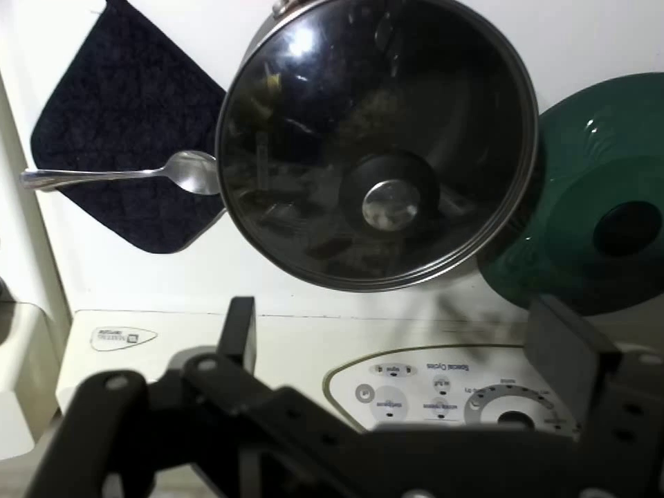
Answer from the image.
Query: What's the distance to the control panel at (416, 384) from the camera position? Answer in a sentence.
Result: In this image, the depth of the control panel at (416, 384) is roughly 0.497 m.
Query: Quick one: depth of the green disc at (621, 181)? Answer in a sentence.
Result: The green disc at (621, 181) has a depth from the camera of 0.440 m.
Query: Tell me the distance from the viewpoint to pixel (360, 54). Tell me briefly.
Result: The picture puts pixel (360, 54) at a depth of 0.271 m.
